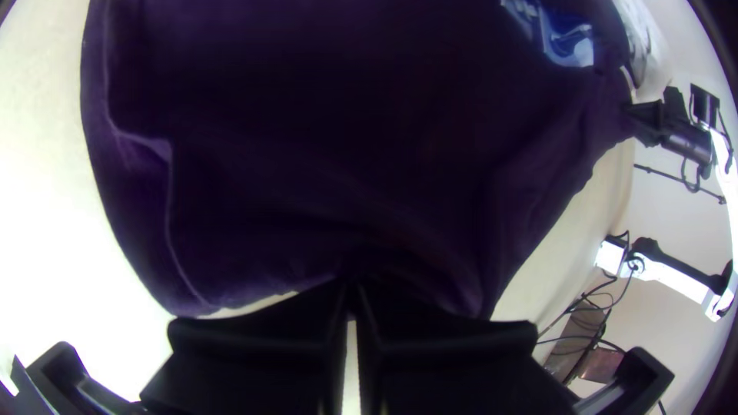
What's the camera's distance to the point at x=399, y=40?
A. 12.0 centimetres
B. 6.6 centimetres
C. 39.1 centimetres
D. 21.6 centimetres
A.
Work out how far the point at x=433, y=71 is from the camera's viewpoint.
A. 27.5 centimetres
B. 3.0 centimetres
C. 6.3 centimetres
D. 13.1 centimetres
D.
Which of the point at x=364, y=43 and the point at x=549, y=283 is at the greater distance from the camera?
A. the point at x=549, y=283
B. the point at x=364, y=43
A.
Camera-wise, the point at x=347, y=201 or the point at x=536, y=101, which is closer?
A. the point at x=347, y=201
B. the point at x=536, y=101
A.
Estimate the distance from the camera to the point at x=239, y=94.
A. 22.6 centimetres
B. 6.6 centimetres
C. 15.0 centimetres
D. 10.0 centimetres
D.
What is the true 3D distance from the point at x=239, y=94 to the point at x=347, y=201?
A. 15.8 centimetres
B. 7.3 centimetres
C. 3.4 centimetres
B.
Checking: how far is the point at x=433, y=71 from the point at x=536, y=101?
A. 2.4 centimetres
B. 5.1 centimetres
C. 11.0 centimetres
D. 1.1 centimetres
C.
